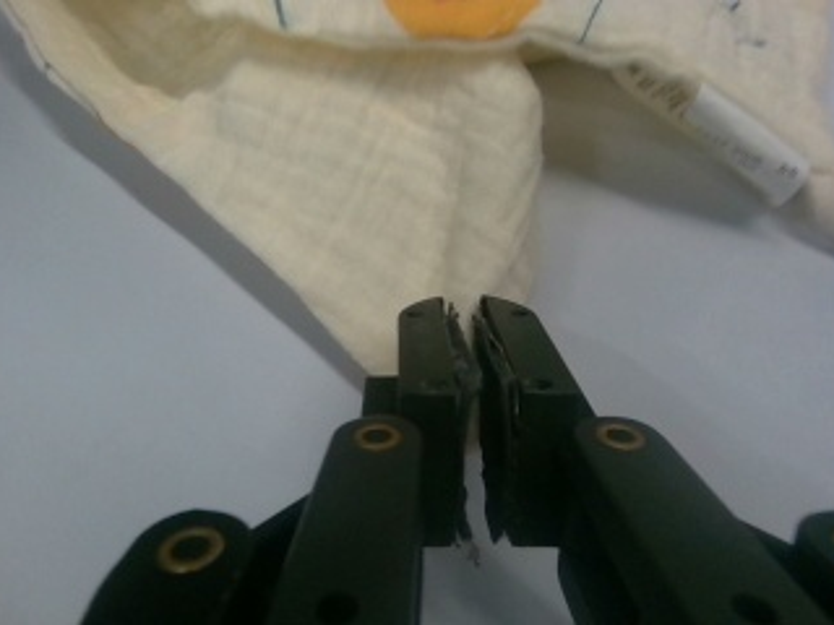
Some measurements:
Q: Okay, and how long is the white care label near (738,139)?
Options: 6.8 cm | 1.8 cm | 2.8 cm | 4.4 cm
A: 4.4 cm
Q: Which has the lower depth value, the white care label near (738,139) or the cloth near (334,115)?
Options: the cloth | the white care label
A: the white care label
